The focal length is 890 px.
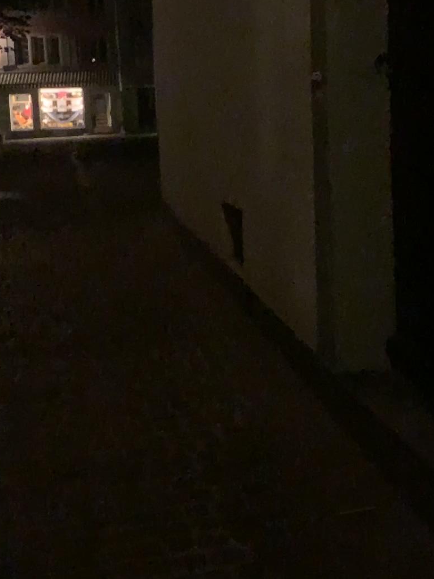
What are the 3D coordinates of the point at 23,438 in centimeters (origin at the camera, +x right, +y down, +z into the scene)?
(-78, 60, 368)

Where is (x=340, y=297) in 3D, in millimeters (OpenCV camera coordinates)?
(522, 29, 3789)

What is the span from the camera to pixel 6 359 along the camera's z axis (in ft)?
15.2

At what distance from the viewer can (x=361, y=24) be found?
3478 millimetres

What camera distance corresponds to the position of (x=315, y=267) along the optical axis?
3.91 metres

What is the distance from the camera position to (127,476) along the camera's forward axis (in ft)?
10.9

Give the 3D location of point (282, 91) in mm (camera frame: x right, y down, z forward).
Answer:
(315, -951, 4235)

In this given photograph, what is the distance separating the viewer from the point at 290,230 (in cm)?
427

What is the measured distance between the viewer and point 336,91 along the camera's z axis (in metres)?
3.61

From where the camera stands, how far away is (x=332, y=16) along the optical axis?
11.7 feet

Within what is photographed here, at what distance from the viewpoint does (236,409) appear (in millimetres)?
3894

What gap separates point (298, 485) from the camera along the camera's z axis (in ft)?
10.5
